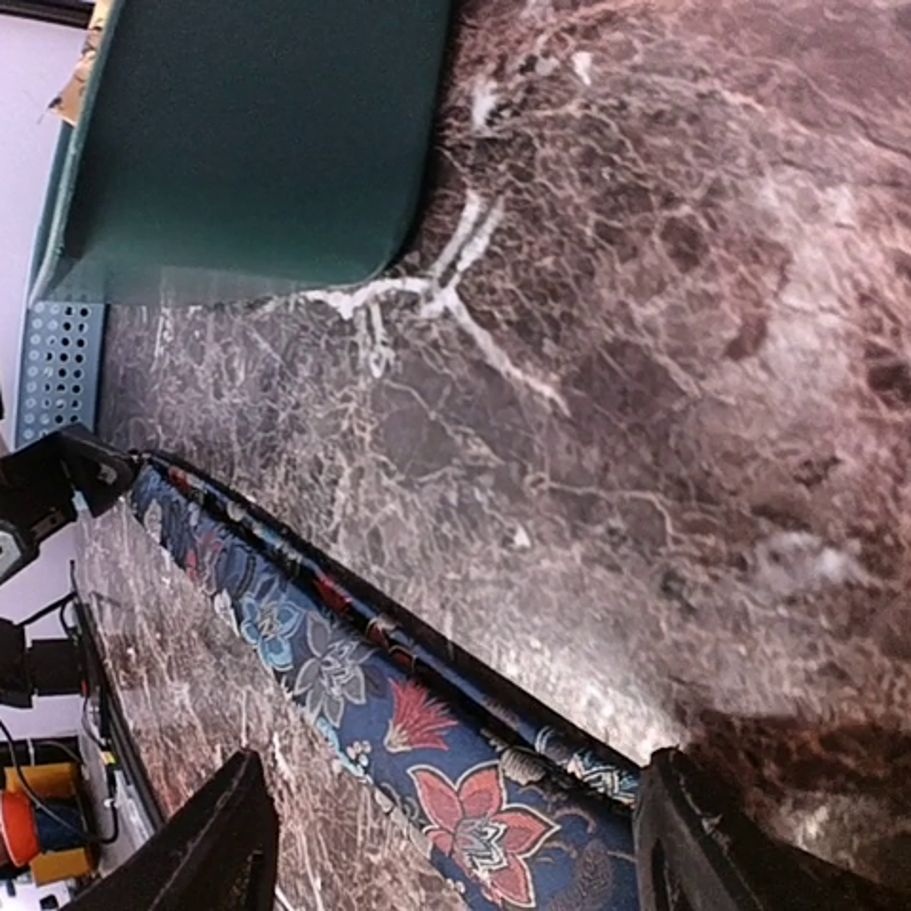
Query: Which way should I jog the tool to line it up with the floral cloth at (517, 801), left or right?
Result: Right.
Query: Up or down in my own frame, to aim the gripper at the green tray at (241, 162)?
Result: Up.
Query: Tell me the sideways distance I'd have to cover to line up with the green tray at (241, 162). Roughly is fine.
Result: Left: 4 cm.
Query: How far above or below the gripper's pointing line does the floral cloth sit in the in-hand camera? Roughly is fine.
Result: Down: 2 cm.
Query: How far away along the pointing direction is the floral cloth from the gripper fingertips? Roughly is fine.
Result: Approximately 1 cm.
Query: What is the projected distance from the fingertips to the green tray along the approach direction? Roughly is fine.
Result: Approximately 7 cm.
